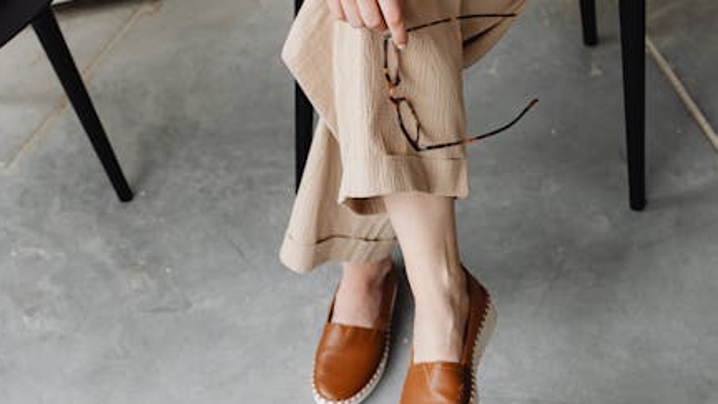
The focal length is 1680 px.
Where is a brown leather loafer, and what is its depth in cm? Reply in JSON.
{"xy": [446, 389], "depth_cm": 190.4}
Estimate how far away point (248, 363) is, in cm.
211.5
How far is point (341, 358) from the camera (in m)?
2.045
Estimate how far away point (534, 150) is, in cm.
229.4
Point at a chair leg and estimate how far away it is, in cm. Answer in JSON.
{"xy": [634, 82], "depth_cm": 206.4}
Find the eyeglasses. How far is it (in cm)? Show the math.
Position in the image: (408, 107)
Edge pixels: (418, 150), (451, 15)
Size in the image = √((451 - 418)² + (150 - 15)²) = 139 px
Real size ≈ 14.6 cm
Distance = focal length · real size / size in the image = 1680 · 14.6 / 139 = 176.5 cm
